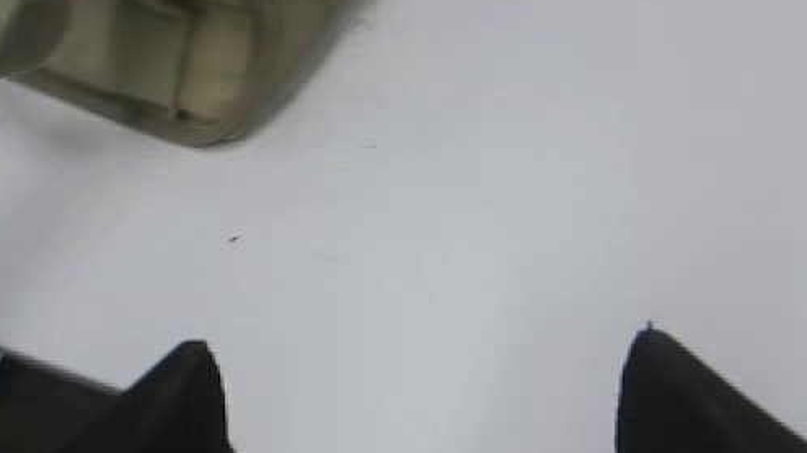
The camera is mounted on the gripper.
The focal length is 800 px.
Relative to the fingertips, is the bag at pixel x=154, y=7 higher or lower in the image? Higher.
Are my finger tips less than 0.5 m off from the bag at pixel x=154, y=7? Yes.
